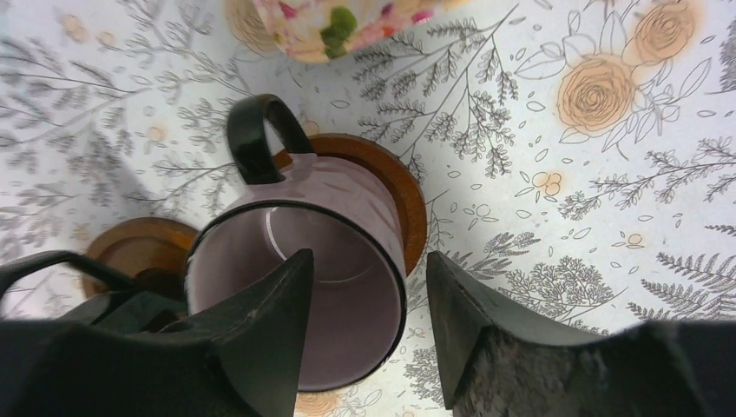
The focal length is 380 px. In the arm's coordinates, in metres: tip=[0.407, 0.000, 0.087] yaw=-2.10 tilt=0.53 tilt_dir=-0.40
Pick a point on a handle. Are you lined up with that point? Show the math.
Handle: at (261, 108)
Going straight down, the gripper lands at: (381, 196)
Error right in the image ≈ -0.038 m
Error up in the image ≈ 0.059 m
Image right, in the arm's axes = (cos(yaw), sin(yaw)) = (cos(-2.10), sin(-2.10)) = (-0.505, -0.863)
Image up, in the arm's axes = (-sin(yaw), cos(yaw)) = (0.863, -0.505)
Move = error right × image right + error up × image up = -0.038 × (-0.505, -0.863) + 0.059 × (0.863, -0.505) = (0.070, 0.003) m
Goal = tip + move = (0.407, 0.000) + (0.070, 0.003) = (0.477, 0.003) m
Length of the move = √(0.070² + 0.003²) = 0.070 m
Lined up (within 0.02 m)? 0.070 ≥ 0.02, so no
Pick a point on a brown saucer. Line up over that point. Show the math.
Brown saucer: at (338, 145)
Going straight down, the gripper lands at: (381, 196)
Error right in the image ≈ -0.023 m
Error up in the image ≈ 0.033 m
Image right, in the arm's axes = (cos(yaw), sin(yaw)) = (cos(-2.10), sin(-2.10)) = (-0.505, -0.863)
Image up, in the arm's axes = (-sin(yaw), cos(yaw)) = (0.863, -0.505)
Move = error right × image right + error up × image up = -0.023 × (-0.505, -0.863) + 0.033 × (0.863, -0.505) = (0.040, 0.003) m
Goal = tip + move = (0.407, 0.000) + (0.040, 0.003) = (0.447, 0.003) m
Length of the move = √(0.040² + 0.003²) = 0.040 m
Lined up already (within 0.02 m)? 0.040 ≥ 0.02, so no
